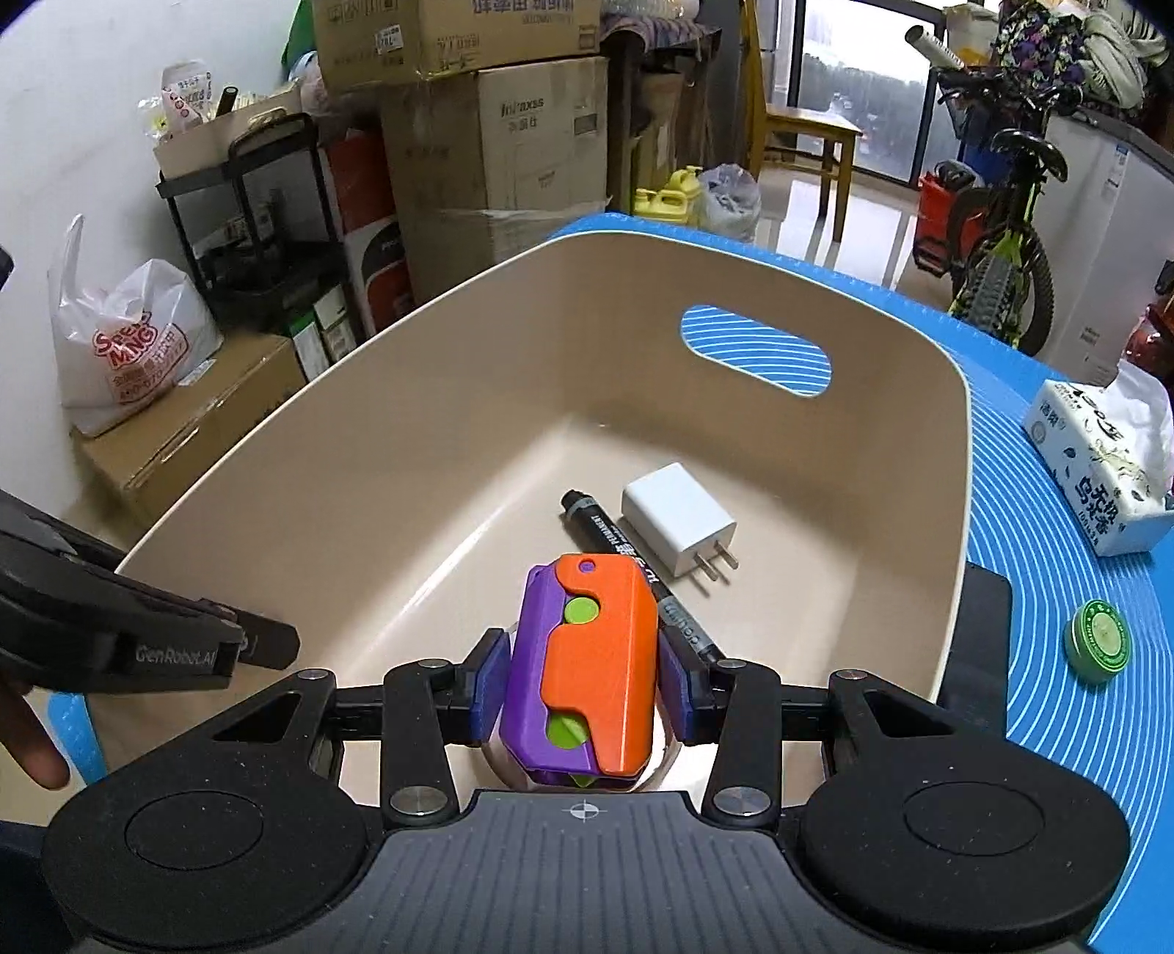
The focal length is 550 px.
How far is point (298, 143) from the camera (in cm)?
66.9
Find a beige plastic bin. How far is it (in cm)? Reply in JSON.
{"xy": [309, 441], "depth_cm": 17.6}
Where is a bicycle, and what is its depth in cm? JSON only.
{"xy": [1006, 243], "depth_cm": 63.0}
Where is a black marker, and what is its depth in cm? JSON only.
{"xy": [610, 533], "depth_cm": 25.2}
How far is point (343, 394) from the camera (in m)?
0.18
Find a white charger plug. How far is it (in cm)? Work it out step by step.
Position in the image: (679, 529)
Edge pixels: (642, 477), (712, 558)
Span in pixels = √((712 − 642)² + (558 − 477)²) = 107 px
Physical span ≈ 5.1 cm
Depth = focal length × physical span / span in pixels = 550 × 5.1 / 107 = 26.2 cm
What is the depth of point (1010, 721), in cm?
19.8
